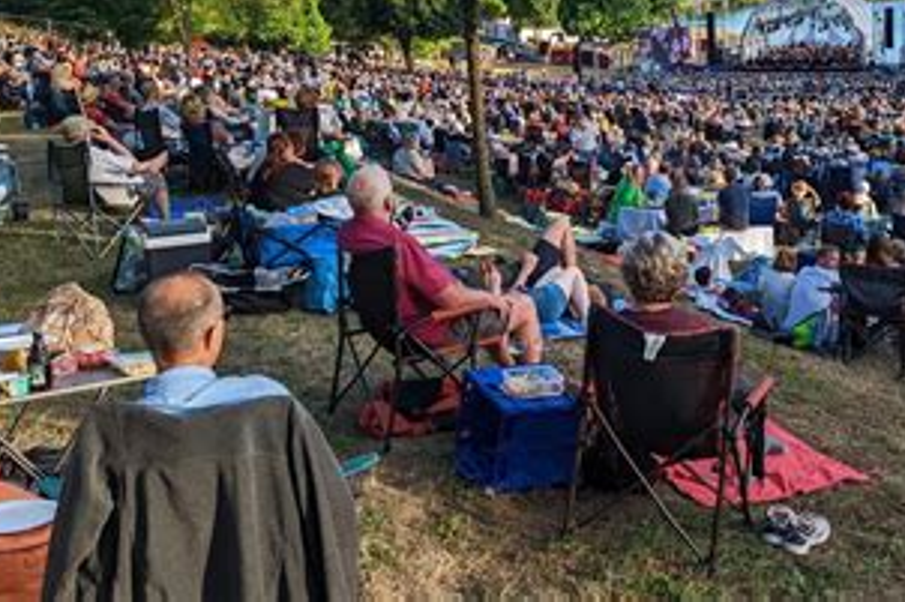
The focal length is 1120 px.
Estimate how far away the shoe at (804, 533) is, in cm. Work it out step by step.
Edges: (784, 534), (831, 534)
Actual span across the view ≈ 19.8 cm
Apparent span = 831 − 784 = 47 px
Depth = focal length × actual span ÷ apparent span = 1120 × 19.8 ÷ 47 = 471.8 cm
